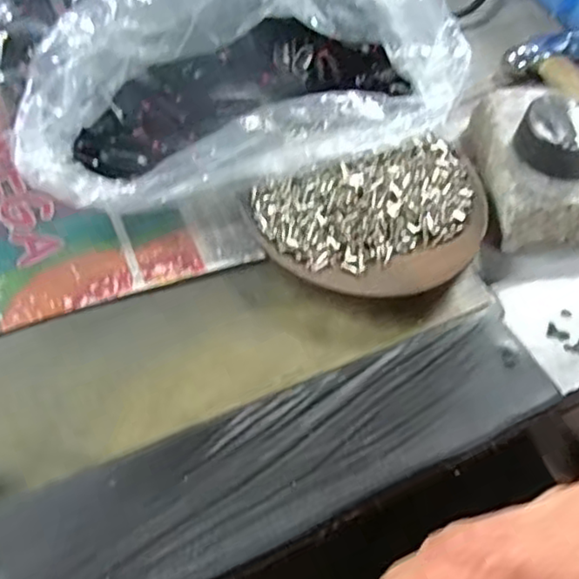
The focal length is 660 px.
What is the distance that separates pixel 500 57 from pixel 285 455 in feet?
0.919

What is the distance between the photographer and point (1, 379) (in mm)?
257

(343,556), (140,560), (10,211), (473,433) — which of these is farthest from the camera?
(343,556)

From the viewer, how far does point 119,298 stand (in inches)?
11.07

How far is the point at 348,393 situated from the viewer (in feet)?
0.860

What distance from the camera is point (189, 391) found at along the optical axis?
266 millimetres

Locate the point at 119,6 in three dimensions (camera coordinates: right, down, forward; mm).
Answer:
(-78, -130, 293)

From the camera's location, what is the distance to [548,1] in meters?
0.425

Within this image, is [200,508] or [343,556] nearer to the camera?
[200,508]

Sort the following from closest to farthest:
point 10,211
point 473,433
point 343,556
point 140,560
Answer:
point 140,560 < point 473,433 < point 10,211 < point 343,556

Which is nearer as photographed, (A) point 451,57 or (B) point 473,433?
(B) point 473,433

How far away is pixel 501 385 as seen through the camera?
10.71 inches

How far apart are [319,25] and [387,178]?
10.2 cm

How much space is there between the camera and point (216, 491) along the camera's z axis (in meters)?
0.237

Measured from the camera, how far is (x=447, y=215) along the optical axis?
31.2 cm

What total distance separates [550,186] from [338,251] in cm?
10.5

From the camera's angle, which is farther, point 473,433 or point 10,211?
point 10,211

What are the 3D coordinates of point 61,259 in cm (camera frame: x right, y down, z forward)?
(-10.2, -1.4, 29.0)

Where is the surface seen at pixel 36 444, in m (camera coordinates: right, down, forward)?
(-0.094, 0.057, 0.246)

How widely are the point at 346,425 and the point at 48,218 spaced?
0.165 m

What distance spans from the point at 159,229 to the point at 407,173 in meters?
0.120

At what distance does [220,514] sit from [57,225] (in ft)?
0.495

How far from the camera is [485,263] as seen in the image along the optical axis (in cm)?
31.7
